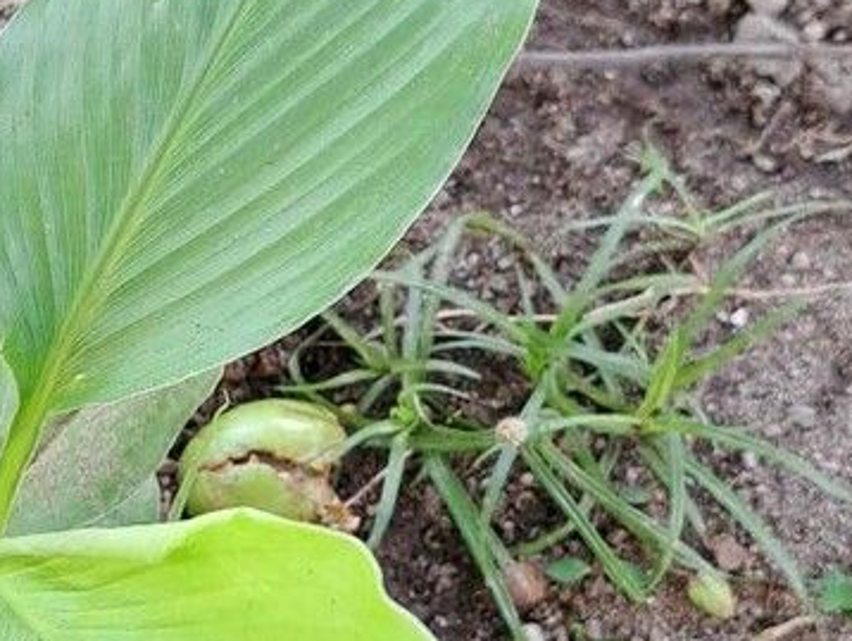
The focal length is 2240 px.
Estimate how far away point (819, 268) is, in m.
0.540
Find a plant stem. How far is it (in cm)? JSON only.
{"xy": [5, 475], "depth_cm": 43.7}
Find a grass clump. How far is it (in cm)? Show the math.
Position in the image: (567, 391)
Endpoints: (296, 391), (796, 310)
Apparent size = sqrt((796 - 296)**2 + (391 - 310)**2) = 507 px
True size ~ 11.7 cm
Depth = focal length * true size / apparent size = 2240 * 11.7 / 507 = 51.7 cm
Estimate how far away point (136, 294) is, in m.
0.433
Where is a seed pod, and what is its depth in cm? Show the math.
Position in the image: (267, 463)
Endpoints: (182, 458), (334, 465)
Apparent size = sqrt((334 - 182)**2 + (465 - 458)**2) = 152 px
True size ~ 3.4 cm
Depth = focal length * true size / apparent size = 2240 * 3.4 / 152 = 50.1 cm
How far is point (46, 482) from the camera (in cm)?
46.6
